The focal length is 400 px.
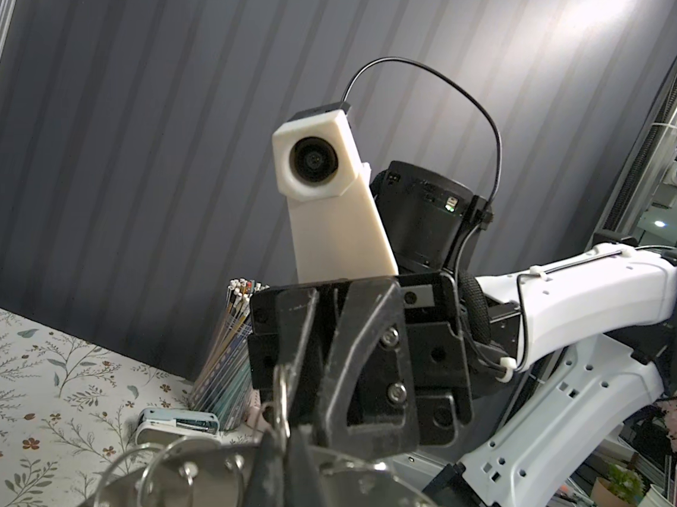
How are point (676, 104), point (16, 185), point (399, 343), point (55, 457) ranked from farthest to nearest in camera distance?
point (676, 104) > point (16, 185) > point (55, 457) > point (399, 343)

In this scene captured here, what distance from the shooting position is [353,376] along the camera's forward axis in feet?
0.46

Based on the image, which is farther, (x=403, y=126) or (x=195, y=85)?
(x=403, y=126)

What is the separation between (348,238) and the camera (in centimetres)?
19.6

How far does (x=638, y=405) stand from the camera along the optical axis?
0.41 meters

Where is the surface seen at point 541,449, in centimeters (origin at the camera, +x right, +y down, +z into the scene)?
(18.3, 16.8, 41.5)

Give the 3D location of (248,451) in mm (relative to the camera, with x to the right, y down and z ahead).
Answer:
(-24, 47, 103)

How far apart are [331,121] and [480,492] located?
376 mm

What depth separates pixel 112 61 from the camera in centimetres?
55.8

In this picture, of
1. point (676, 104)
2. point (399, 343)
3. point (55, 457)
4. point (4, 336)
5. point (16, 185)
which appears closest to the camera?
point (399, 343)

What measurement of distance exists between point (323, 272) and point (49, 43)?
0.63 metres

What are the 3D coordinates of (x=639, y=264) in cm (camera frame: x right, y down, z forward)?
(25.7, 0.7, 39.2)

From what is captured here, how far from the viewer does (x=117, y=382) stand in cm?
53.6

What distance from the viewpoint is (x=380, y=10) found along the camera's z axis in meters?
0.61

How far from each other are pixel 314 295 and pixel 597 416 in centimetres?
35.2

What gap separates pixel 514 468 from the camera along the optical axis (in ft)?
1.35

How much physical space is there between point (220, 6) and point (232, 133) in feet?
0.59

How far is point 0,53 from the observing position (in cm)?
52.9

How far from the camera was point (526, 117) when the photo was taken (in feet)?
2.22

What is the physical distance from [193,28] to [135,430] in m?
0.54

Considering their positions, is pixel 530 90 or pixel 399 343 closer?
pixel 399 343

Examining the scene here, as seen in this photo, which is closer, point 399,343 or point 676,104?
point 399,343

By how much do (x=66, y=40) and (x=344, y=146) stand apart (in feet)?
2.01
